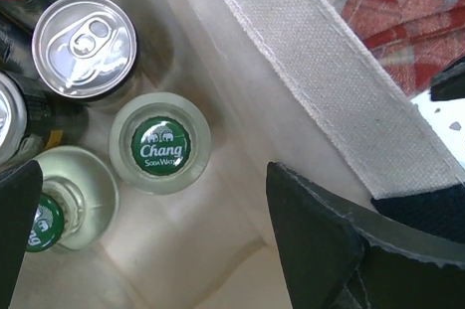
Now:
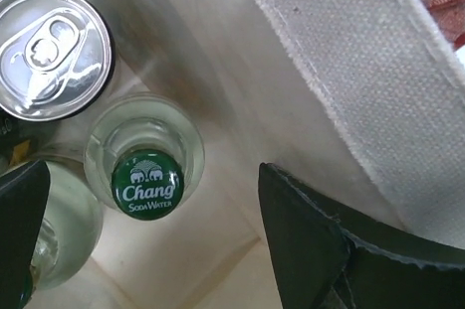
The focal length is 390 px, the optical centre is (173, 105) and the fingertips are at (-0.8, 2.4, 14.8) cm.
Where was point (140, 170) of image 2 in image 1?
[155, 132]
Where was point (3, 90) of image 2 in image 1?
[50, 73]
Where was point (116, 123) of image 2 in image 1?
[138, 108]
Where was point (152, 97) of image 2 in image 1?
[169, 92]
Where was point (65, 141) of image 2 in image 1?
[91, 146]
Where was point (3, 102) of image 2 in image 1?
[49, 83]
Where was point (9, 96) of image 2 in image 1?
[54, 78]
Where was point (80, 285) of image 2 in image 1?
[96, 273]
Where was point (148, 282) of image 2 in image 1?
[159, 281]
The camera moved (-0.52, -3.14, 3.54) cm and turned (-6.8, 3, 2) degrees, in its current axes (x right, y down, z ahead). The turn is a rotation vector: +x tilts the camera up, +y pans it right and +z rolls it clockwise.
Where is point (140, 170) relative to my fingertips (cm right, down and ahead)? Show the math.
In image 1: (155, 132)
Lens distortion: small
With the camera's turn undone = (155, 132) rotated by (6.8, -3, -2) degrees = (135, 87)
Shift in y = 87 - 170 = -83 px
Pixels from centre = 87 - 105 = -18 px
Depth = (focal length × move down - pixels from centre × move ahead) / shift = (390 × (-3.14) - (-18) × 3.54) / (-83) = (-1224.6 - (-63.72)) / (-83) = -1160.88 / (-83) = 14.0 cm
Right of the camera = (x - centre x) × depth / focal length = (140 - 173) × 14.0 / 390 = -1.2 cm
Down from the camera = (y - centre y) × depth / focal length = (170 - 105) × 14.0 / 390 = 2.3 cm
Offset = (right, down, depth) - fingertips = (-1.2, 2.3, 14.0) - (-0.8, 2.4, 14.8) = (-0.4, -0.1, -0.8) cm
Between the fingers? yes
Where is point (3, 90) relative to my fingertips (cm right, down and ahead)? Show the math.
In image 1: (50, 73)
Lens distortion: small
With the camera's turn undone = (50, 73) rotated by (6.8, -3, -2) degrees = (23, 30)
Shift in y = 30 - 90 = -60 px
Pixels from centre = 30 - 105 = -75 px
Depth = (focal length × move down - pixels from centre × move ahead) / shift = (390 × (-3.14) - (-75) × 3.54) / (-60) = (-1224.6 - (-265.5)) / (-60) = -959.1 / (-60) = 16.0 cm
Right of the camera = (x - centre x) × depth / focal length = (3 - 173) × 16.0 / 390 = -7.0 cm
Down from the camera = (y - centre y) × depth / focal length = (90 - 105) × 16.0 / 390 = -0.6 cm
Offset = (right, down, depth) - fingertips = (-7.0, -0.6, 16.0) - (-0.8, 2.4, 14.8) = (-6.2, -3.0, 1.2) cm
Between the fingers? no
